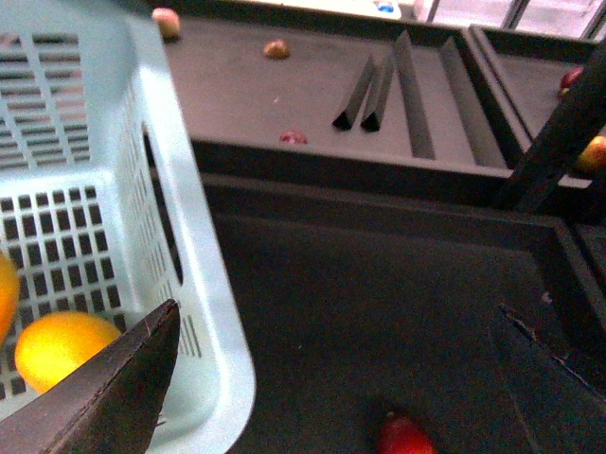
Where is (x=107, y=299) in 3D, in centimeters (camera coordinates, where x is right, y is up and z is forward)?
(-17.8, -6.2, 34.0)

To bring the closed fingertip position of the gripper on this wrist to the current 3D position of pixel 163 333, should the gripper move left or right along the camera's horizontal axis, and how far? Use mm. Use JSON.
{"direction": "left", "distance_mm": 40}

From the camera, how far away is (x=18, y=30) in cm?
23.2

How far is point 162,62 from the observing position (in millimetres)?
227

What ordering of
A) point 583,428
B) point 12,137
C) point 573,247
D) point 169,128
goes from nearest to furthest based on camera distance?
point 583,428, point 169,128, point 12,137, point 573,247

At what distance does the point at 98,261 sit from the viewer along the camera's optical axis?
1.149ft

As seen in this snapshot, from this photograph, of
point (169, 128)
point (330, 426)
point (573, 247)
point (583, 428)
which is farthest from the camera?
point (573, 247)

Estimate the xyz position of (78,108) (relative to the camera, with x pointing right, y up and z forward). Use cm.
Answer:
(-18.1, 9.9, 30.0)

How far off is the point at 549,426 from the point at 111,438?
0.089 m

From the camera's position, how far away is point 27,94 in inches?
11.03

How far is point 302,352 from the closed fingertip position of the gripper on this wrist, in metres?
0.436

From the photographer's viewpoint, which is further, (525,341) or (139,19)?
(139,19)

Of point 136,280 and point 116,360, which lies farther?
point 136,280

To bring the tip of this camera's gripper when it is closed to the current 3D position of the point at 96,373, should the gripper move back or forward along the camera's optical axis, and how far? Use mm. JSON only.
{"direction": "back", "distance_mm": 31}

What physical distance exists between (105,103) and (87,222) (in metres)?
0.121

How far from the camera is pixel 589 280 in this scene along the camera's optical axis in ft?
1.941

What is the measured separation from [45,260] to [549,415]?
0.391 metres

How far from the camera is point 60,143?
1.101 feet

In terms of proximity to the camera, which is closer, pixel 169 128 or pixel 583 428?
pixel 583 428

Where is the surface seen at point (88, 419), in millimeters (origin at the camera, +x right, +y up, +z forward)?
(-37, -32, 64)

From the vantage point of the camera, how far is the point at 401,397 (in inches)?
19.02

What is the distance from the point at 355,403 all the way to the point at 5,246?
1.369 ft

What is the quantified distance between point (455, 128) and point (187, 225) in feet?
2.846

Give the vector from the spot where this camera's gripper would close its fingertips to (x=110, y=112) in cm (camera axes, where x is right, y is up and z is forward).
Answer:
(-16.7, 12.1, 20.9)

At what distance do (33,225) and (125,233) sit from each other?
0.091 metres

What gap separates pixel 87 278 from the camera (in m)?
0.344

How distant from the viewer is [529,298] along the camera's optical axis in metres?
0.628
